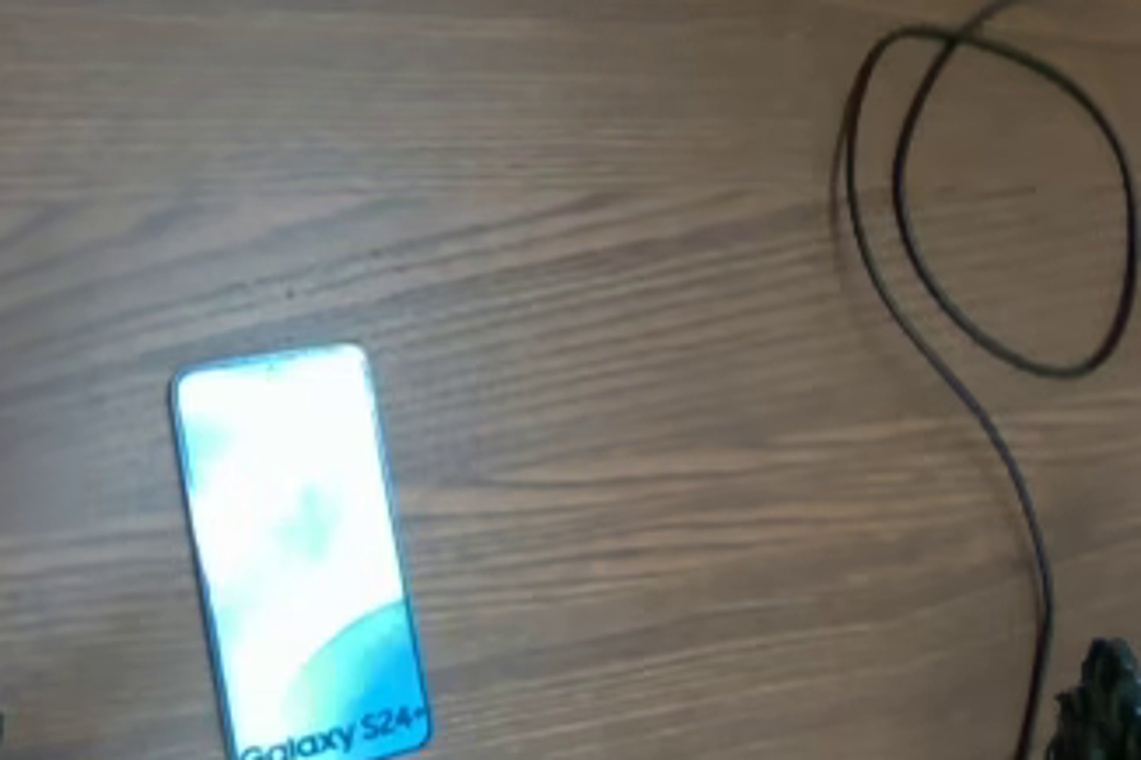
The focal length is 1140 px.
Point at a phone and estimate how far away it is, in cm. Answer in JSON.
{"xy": [278, 436], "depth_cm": 43.2}
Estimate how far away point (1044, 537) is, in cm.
58.2
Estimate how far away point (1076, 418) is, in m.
0.60
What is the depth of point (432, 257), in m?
0.48
